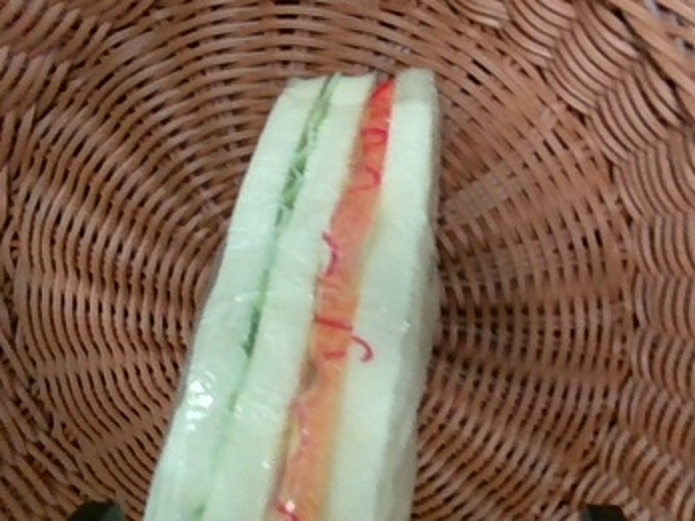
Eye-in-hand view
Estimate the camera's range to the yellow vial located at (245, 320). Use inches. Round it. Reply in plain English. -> I don't see a yellow vial.
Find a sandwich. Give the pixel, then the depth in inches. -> (297, 417), 7 inches
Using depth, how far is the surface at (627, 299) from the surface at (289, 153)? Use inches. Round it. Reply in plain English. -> The direct distance between the surface at (627, 299) and the surface at (289, 153) works out to 5 inches.
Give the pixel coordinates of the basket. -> (611, 137)
